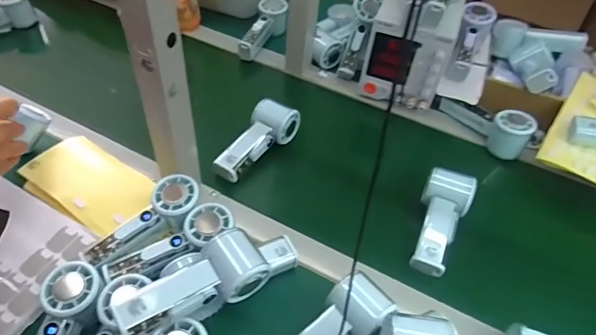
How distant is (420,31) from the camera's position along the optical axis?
2.161 ft

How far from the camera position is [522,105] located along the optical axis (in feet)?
2.421

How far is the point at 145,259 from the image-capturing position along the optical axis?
479 millimetres

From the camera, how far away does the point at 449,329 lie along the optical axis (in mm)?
378

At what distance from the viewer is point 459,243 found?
1.248 metres

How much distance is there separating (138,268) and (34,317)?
12.0 cm

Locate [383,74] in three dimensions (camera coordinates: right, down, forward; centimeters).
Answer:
(14.1, -15.4, 70.3)

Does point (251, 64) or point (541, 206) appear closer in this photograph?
point (251, 64)

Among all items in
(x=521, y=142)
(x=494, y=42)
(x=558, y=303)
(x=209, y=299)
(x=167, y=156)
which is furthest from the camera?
(x=558, y=303)

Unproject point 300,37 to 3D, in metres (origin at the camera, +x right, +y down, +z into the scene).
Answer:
(0.004, -0.227, 0.740)

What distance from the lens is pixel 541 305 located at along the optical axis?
3.453 feet

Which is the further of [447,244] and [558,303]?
[558,303]

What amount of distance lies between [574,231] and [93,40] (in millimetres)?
1195

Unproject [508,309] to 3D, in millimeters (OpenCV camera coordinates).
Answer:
(545, 368, 1125)

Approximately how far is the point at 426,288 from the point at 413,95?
0.737 meters

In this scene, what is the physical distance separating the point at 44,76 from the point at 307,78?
62.2 cm

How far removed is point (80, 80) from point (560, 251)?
4.001 ft

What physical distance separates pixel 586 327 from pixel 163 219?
3.053ft

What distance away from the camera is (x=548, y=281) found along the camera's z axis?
1048 millimetres

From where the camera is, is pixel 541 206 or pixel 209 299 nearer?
pixel 209 299

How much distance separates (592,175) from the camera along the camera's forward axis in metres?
0.589

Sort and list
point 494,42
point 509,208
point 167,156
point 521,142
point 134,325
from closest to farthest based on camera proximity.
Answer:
point 134,325 → point 167,156 → point 521,142 → point 494,42 → point 509,208

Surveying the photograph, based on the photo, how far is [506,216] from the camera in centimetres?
115.8
